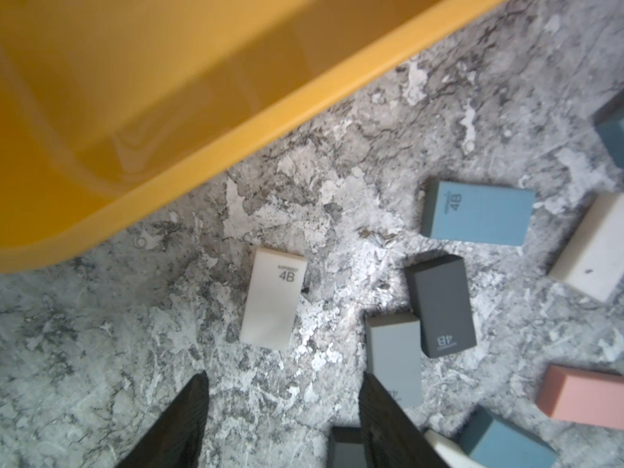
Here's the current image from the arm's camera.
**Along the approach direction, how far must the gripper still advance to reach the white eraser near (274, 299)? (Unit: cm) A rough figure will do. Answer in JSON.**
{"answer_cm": 4}

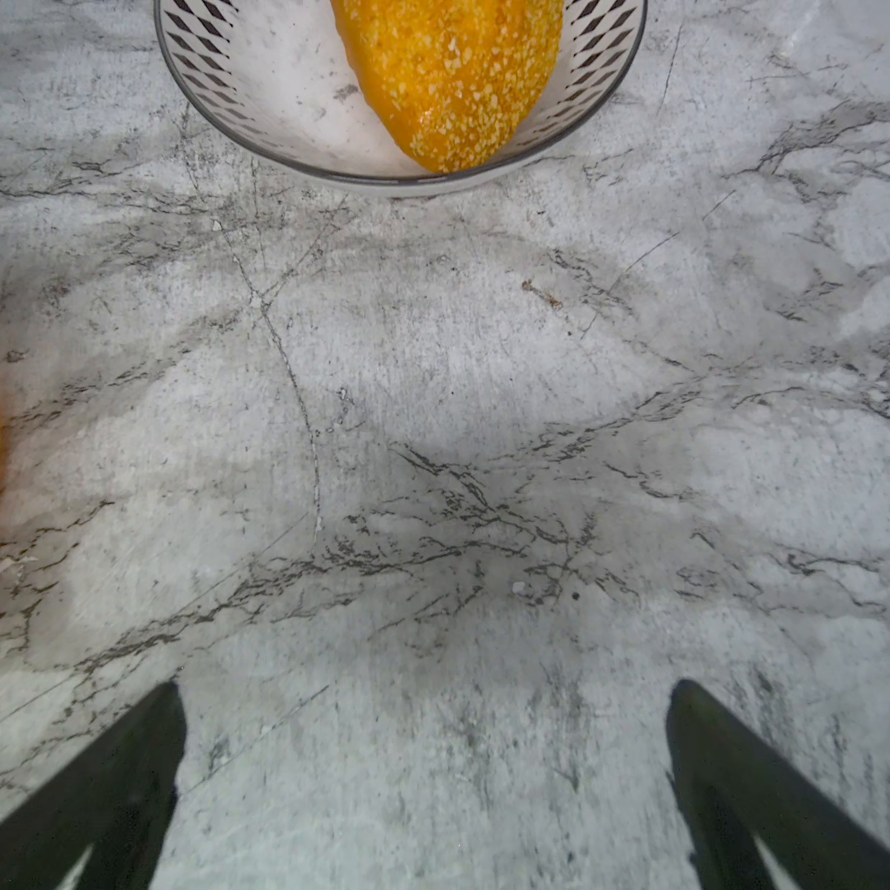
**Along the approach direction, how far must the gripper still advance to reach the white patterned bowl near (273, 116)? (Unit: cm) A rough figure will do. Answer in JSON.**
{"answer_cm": 20}

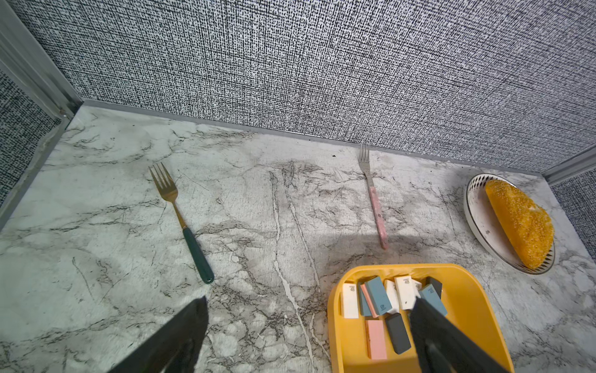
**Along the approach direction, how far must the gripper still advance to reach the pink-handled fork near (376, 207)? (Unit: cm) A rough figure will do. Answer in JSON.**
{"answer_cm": 28}

